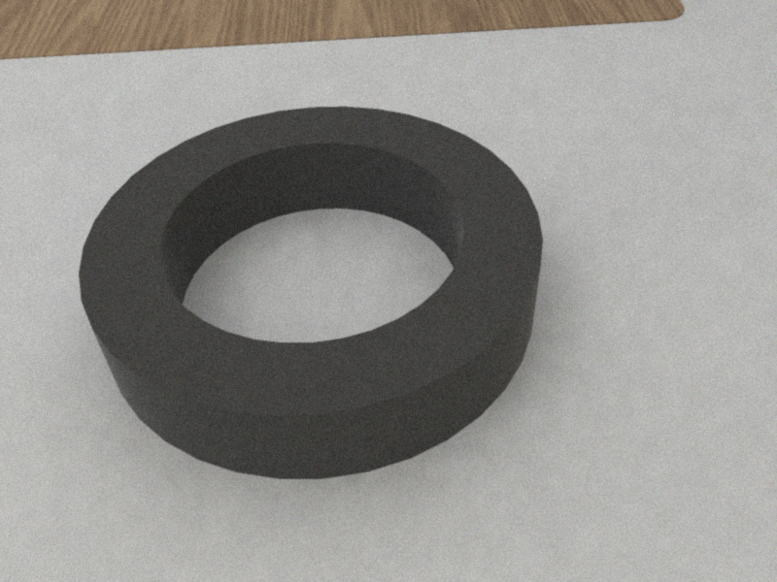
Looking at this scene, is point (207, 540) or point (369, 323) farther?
point (369, 323)

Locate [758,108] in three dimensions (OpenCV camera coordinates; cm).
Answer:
(12.8, -6.3, 27.6)

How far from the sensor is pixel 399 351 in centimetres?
17.1

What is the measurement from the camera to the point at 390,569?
0.531 feet

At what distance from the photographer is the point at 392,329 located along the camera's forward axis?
176mm

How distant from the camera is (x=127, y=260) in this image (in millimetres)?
195

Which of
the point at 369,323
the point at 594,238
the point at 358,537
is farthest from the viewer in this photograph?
the point at 594,238

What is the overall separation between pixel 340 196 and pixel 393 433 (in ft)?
0.30

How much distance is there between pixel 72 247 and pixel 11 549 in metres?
0.10

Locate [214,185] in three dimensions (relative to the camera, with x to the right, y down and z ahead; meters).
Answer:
(-0.048, -0.029, 0.221)

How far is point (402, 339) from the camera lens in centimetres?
17.4

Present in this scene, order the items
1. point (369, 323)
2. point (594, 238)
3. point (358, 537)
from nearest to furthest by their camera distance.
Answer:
point (358, 537) < point (369, 323) < point (594, 238)

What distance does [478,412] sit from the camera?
18.6cm

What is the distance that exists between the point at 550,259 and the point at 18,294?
0.15 meters

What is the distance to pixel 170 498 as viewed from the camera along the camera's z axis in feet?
0.58

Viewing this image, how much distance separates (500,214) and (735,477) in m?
0.08

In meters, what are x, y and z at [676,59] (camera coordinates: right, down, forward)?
(0.109, -0.087, 0.301)

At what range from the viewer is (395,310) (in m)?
0.21

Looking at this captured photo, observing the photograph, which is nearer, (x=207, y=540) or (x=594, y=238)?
(x=207, y=540)

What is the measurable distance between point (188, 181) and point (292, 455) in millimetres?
87

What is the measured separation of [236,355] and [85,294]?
1.70 inches

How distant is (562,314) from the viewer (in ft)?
0.69
